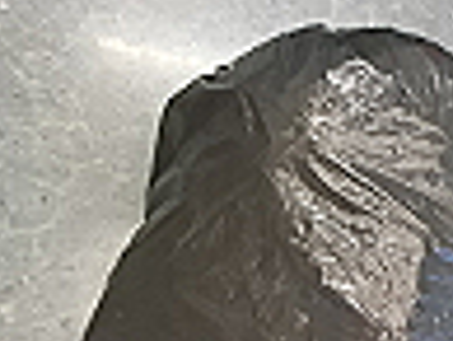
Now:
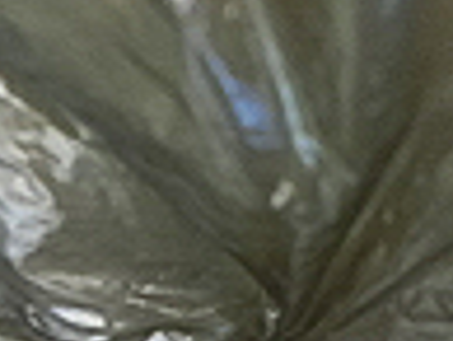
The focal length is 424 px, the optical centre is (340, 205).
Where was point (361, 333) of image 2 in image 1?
out of view
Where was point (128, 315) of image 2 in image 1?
out of view
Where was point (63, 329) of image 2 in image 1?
out of view
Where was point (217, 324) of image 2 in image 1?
out of view
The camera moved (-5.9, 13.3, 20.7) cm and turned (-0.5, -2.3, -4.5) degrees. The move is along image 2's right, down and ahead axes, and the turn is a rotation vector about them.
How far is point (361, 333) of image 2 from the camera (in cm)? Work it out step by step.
Same point in image 1: out of view, so can't triangulate
Depth ≈ 12.1 cm
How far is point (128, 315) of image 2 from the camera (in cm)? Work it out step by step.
Same point in image 1: out of view, so can't triangulate
Depth ≈ 11.9 cm
